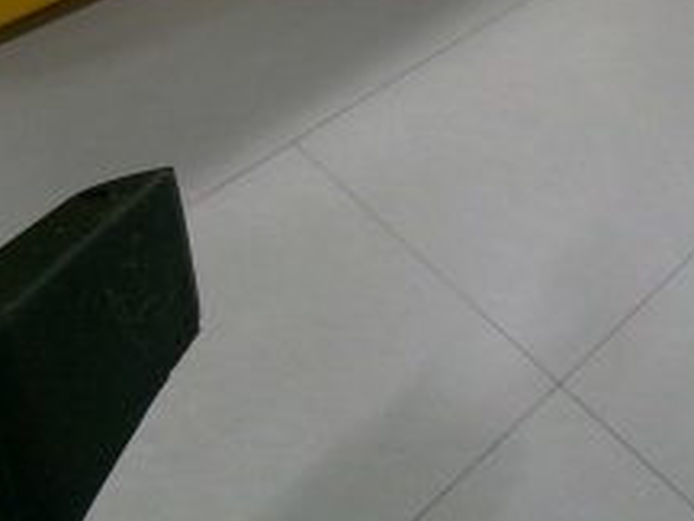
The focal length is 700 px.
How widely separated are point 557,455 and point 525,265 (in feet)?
0.15

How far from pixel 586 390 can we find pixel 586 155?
66 mm

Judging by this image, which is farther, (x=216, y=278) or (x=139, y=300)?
(x=216, y=278)

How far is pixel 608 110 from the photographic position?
0.18 m

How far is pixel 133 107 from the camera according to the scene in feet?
0.65

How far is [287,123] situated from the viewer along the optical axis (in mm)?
190

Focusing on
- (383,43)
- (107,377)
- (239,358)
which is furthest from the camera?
(383,43)

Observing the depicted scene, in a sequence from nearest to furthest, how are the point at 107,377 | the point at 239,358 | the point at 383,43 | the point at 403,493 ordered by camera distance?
the point at 107,377 → the point at 403,493 → the point at 239,358 → the point at 383,43

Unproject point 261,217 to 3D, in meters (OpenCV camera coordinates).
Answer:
(-0.020, -0.010, 0.173)

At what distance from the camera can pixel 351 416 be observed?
0.465 feet

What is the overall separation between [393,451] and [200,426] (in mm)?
39

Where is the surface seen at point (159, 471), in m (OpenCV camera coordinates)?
(-0.036, 0.041, 0.140)

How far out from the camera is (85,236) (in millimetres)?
81

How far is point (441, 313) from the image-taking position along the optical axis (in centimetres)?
15.3

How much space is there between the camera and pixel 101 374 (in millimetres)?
82

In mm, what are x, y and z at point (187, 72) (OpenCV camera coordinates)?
(-44, -53, 205)

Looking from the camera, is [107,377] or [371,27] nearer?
[107,377]

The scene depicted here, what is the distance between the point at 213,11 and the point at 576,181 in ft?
0.40

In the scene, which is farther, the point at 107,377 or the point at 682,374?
the point at 682,374

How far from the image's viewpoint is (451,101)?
7.47 inches

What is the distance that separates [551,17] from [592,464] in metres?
0.14

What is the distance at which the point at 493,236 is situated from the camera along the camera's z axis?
16.3 centimetres

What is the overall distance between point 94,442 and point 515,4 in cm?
18.2
